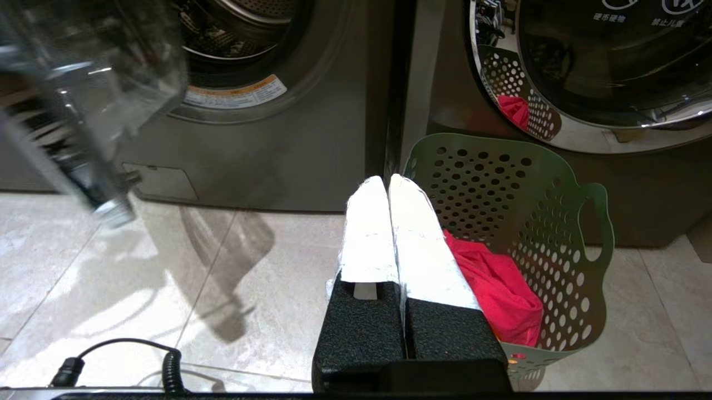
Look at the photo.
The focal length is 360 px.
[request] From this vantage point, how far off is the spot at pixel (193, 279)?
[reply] 806 mm.
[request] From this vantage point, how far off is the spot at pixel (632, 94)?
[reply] 581 mm.
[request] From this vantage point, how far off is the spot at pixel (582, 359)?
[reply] 695 mm.
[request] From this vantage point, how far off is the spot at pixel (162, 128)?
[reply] 746 mm.
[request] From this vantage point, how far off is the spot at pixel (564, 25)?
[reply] 508 mm.
